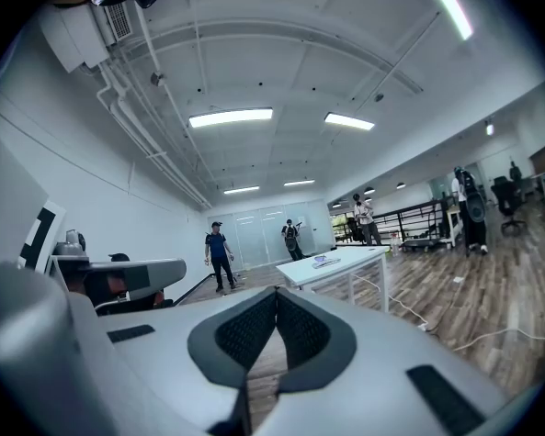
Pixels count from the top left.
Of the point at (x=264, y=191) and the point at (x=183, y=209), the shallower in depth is the point at (x=183, y=209).
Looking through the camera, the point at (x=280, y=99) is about 2.27m away.
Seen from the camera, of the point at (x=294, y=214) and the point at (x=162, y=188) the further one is the point at (x=294, y=214).
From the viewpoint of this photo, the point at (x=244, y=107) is 2.34m away.
